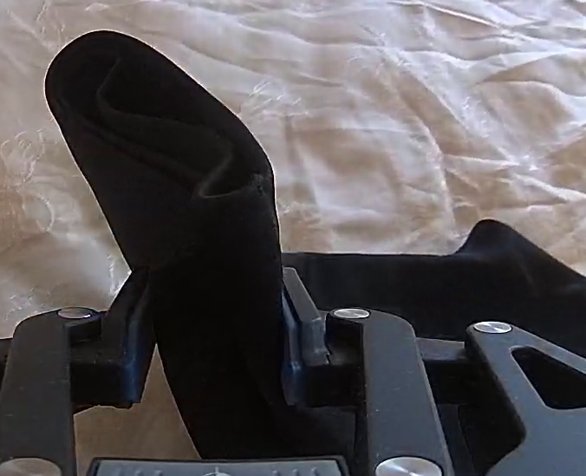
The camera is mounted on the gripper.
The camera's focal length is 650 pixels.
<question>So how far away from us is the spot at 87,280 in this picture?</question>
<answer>Around 30.6 centimetres.</answer>
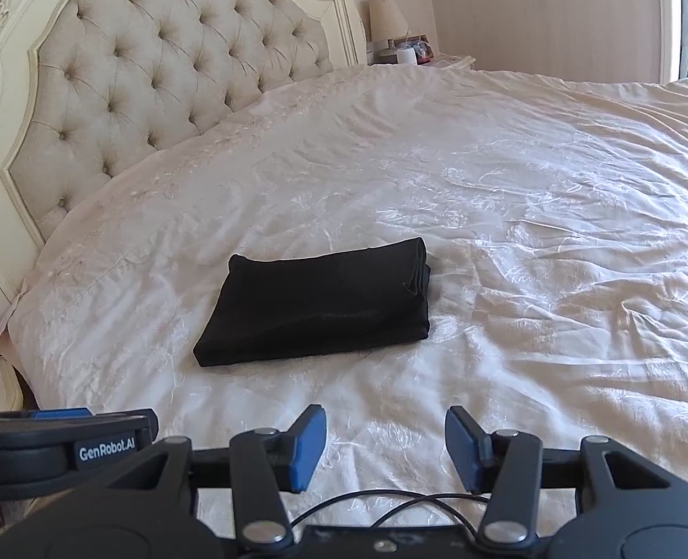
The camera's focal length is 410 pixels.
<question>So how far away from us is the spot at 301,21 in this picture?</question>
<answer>Around 149.8 centimetres.</answer>
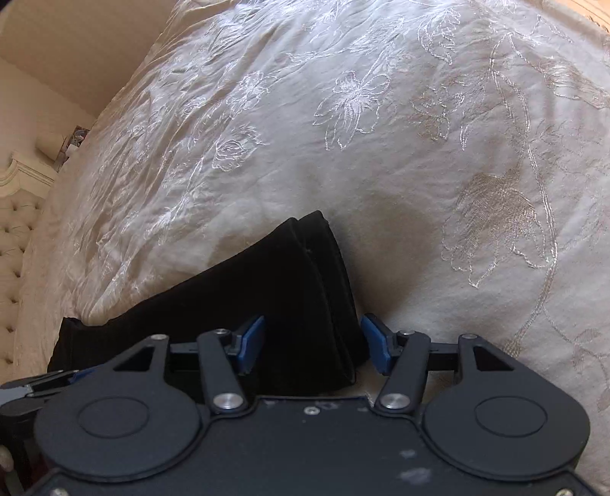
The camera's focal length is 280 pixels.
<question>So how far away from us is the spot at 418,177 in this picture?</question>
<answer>Around 13.5 centimetres.</answer>
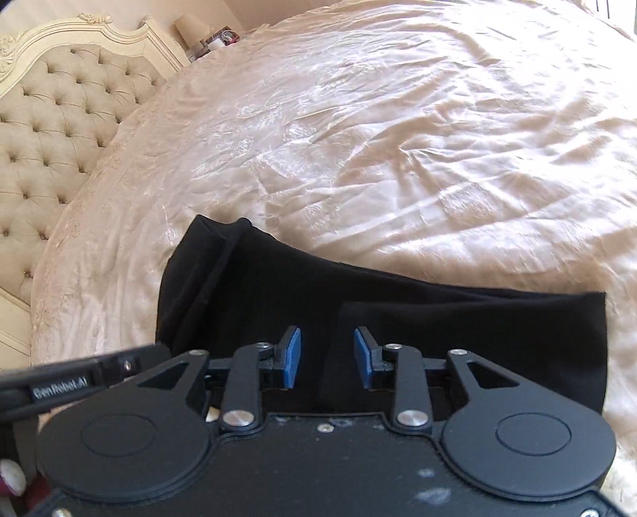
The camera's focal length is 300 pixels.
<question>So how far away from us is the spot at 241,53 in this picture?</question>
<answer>Around 103.2 centimetres.</answer>
